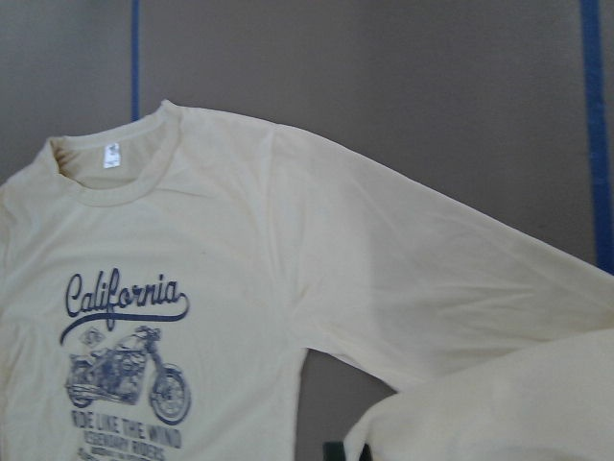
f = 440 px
When you look at this photo, can you tell me which of the two, the spot at <157, 80> or the spot at <481, 206>, is positioned farther away from the camera that took it? -> The spot at <157, 80>.
When you look at this photo, can you tell me which of the two, the spot at <287, 14> or the spot at <135, 222>, is positioned farther away from the camera that took it? -> The spot at <135, 222>.
When you look at this photo, can you tell me which of the two, the spot at <400, 196> or the spot at <122, 352>, is positioned farther away from the camera that took it? -> The spot at <122, 352>.
What depth does the camera see the spot at <338, 397> at? Report lengths in cm. -> 34.1 cm.
Measure the spot at <135, 222> to the spot at <338, 397>, straight line. Report lengths in cm. -> 26.0 cm.
How far apart are the spot at <287, 14> and the spot at <122, 352> in real space, point to point? Report lengths in cm. -> 35.6 cm.
